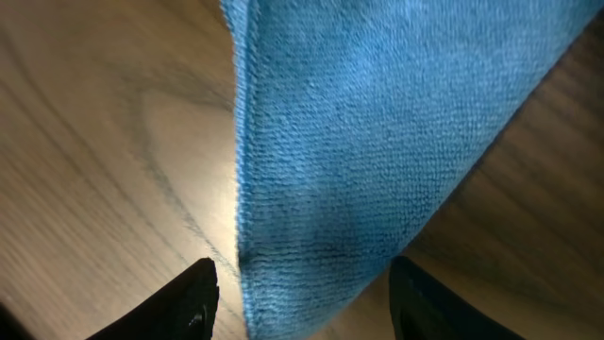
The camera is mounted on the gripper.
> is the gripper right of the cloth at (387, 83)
No
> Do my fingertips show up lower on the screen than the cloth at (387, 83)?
Yes
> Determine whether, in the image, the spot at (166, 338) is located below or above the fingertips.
Below
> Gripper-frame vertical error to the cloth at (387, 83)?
5.7 cm up
